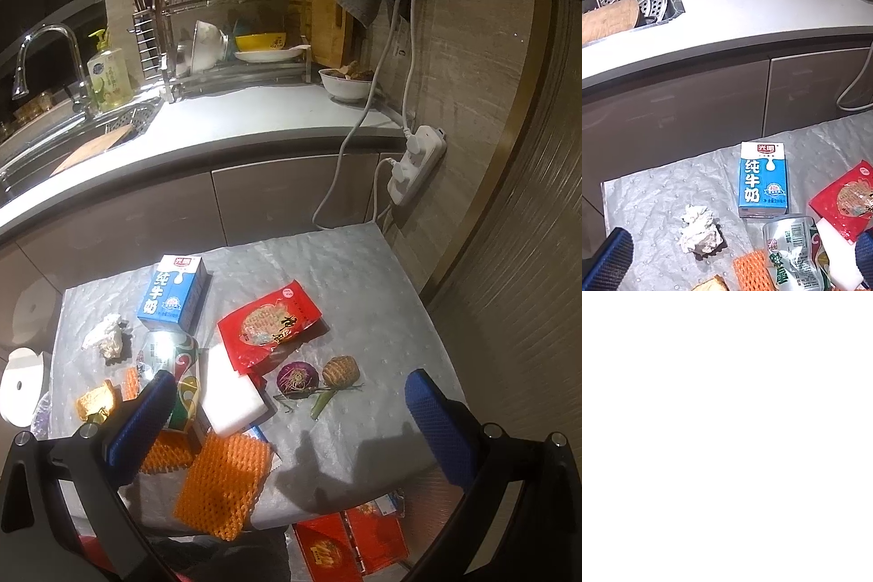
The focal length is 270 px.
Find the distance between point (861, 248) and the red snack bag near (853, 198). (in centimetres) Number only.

28.3

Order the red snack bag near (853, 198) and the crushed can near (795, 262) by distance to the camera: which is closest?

crushed can

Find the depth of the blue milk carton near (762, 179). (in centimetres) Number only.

37.1

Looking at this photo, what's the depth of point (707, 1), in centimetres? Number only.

47.3

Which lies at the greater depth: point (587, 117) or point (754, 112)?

point (754, 112)

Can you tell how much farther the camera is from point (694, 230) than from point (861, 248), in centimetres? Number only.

22.6

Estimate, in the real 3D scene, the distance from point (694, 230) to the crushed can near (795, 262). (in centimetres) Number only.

12.9

